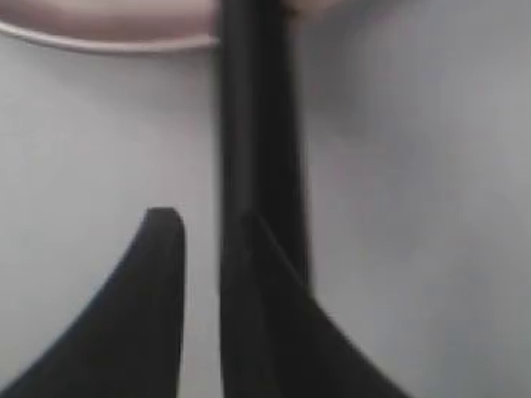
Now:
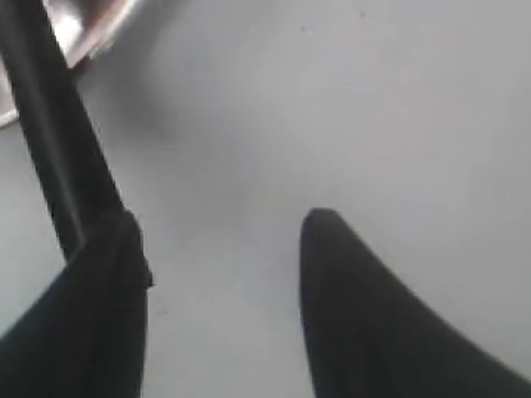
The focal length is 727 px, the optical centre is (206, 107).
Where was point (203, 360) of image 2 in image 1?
hidden
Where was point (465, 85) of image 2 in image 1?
out of view
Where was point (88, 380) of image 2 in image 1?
on the gripper
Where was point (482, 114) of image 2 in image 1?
out of view
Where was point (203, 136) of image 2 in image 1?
[409, 139]
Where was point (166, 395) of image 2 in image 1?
out of view
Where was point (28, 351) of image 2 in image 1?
on the gripper
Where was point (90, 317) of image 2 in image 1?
on the gripper
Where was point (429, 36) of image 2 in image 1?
out of view
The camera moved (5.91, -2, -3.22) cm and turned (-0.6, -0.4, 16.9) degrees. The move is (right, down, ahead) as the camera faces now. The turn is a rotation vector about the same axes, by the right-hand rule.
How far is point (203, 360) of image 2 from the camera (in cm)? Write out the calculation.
Match in image 1: hidden, so can't triangulate
Depth by eye ≈ 24.8 cm
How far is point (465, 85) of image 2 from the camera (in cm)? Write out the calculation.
Match in image 1: out of view, so can't triangulate
Depth by eye ≈ 21.4 cm
